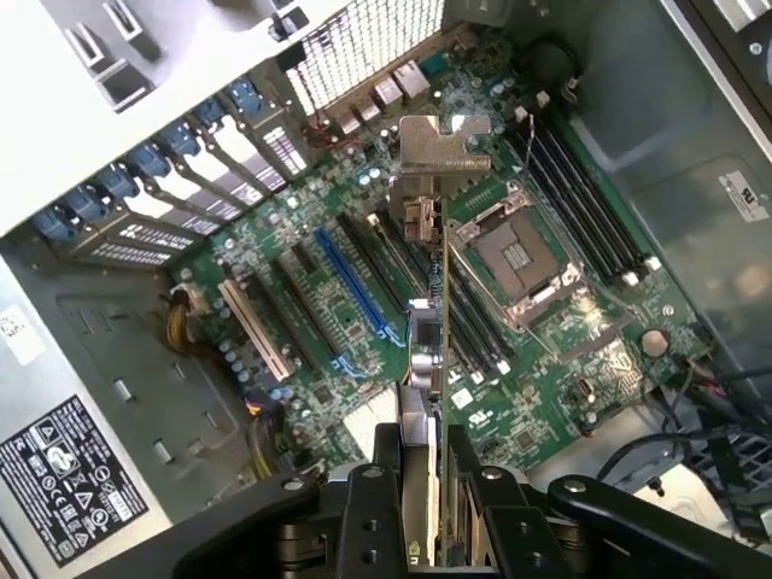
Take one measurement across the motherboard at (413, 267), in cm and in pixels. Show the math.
Actual size ~ 29.3 cm
Edges: (324, 142), (548, 457)
Size in pixels = sqrt((548 - 324)**2 + (457 - 142)**2) = 387 px
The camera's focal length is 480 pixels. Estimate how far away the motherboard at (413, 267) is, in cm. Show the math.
Distance = focal length * actual size / size in pixels = 480 * 29.3 / 387 = 36.3 cm
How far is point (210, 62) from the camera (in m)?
0.217
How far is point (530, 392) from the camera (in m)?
0.359
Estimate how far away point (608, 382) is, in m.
0.360
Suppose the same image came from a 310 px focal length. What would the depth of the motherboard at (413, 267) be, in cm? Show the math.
Distance = focal length * actual size / size in pixels = 310 * 29.3 / 387 = 23.5 cm
